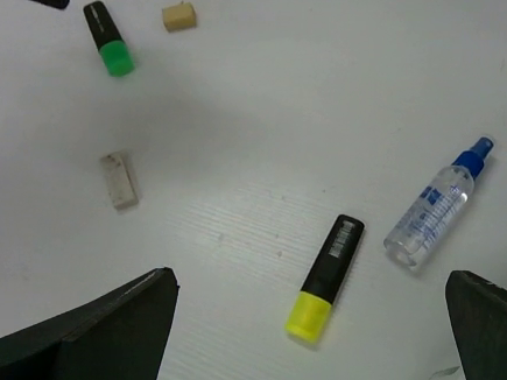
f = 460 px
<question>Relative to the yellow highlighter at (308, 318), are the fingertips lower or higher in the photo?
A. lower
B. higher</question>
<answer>B. higher</answer>
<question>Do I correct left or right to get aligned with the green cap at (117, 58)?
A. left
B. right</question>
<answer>A. left</answer>
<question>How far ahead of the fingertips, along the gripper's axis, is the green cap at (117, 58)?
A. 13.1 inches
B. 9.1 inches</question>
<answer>A. 13.1 inches</answer>
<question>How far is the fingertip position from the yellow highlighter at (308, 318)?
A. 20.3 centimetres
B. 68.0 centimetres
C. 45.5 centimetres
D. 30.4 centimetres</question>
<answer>A. 20.3 centimetres</answer>
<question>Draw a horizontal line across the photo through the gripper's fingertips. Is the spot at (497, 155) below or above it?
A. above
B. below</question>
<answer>A. above</answer>
